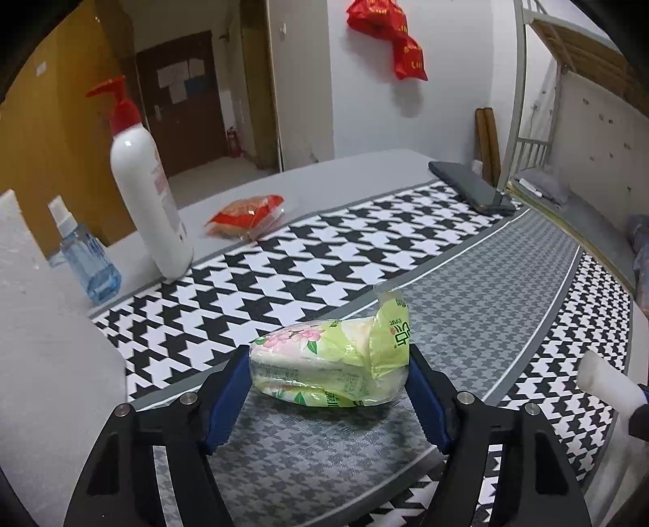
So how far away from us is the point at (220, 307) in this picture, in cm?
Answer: Close to 18.5 centimetres.
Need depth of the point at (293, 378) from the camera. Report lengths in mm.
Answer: 110 millimetres.
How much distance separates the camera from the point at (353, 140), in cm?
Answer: Its depth is about 117.1 centimetres.
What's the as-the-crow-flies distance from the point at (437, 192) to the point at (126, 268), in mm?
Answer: My estimate is 421 millimetres.
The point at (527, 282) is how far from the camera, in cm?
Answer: 18.4 centimetres.
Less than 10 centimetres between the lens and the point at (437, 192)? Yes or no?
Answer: no
